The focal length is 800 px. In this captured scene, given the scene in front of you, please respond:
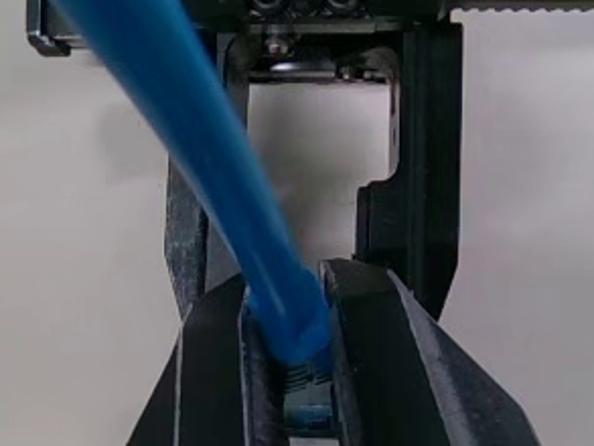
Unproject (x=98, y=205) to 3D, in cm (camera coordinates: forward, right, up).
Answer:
(15.4, -3.9, 0.3)

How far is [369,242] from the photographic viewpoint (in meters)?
0.128

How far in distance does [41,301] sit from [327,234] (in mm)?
56

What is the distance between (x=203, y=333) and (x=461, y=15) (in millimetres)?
108

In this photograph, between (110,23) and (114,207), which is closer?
(110,23)

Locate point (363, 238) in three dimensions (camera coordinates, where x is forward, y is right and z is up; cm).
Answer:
(12.9, 1.0, -0.3)

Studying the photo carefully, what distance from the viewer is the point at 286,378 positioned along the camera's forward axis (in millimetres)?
84

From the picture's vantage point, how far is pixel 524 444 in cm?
6.9

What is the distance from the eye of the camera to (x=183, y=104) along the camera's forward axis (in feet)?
0.197

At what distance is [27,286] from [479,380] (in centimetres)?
10.0

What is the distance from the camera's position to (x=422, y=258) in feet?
0.410

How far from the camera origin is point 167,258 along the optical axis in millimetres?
138

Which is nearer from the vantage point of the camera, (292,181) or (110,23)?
(110,23)

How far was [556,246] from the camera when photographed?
0.498ft

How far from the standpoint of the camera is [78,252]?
0.150 m

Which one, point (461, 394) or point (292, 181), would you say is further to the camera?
point (292, 181)

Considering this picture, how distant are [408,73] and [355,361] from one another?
0.064 meters

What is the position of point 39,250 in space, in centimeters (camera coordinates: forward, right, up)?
(15.1, -5.0, -0.5)

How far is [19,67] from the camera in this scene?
0.166 m

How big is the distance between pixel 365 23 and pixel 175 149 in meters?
0.067
